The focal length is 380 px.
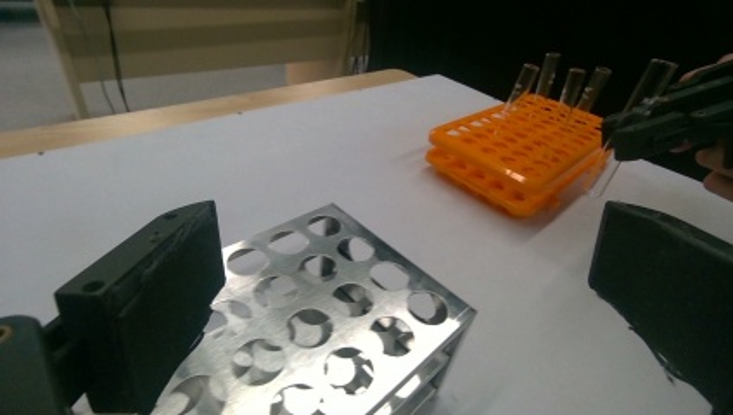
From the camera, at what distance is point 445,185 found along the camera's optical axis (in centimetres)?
39.1

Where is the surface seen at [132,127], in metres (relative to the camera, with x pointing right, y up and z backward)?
(-0.280, 0.096, -0.446)

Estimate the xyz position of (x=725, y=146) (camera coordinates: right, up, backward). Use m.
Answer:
(0.244, 0.042, -0.253)

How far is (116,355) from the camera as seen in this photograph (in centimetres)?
5.8

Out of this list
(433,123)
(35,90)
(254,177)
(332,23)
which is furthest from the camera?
(35,90)

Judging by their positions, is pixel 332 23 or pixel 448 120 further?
pixel 332 23

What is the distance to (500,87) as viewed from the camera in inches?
49.16

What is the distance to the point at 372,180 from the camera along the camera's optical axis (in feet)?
1.256

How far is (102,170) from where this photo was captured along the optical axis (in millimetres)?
339

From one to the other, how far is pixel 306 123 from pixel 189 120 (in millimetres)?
153

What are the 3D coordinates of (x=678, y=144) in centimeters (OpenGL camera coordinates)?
(20.7, 4.2, -24.6)

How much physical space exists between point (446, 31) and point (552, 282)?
4.249ft

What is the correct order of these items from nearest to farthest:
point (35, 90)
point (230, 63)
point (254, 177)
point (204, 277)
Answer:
point (204, 277)
point (254, 177)
point (230, 63)
point (35, 90)

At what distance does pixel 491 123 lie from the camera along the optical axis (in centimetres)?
41.5

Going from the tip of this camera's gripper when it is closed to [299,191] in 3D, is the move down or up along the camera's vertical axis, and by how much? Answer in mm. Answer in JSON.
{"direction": "up", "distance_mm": 23}

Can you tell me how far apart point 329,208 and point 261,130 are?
25.9 cm

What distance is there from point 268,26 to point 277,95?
1.230m

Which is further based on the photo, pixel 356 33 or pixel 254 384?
pixel 356 33

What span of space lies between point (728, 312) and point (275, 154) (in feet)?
1.245

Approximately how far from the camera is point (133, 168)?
0.347 metres

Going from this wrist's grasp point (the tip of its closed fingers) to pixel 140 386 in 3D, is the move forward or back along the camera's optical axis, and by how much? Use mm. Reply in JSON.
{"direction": "back", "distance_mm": 51}

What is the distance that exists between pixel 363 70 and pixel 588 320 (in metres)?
1.582

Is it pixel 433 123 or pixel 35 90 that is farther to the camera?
pixel 35 90

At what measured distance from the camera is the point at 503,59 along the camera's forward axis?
1212 millimetres

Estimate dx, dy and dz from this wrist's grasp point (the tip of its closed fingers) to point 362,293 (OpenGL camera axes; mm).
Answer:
(-11, -31, -56)

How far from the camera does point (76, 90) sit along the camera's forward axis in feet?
4.354

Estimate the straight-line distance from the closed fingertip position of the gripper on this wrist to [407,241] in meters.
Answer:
0.204
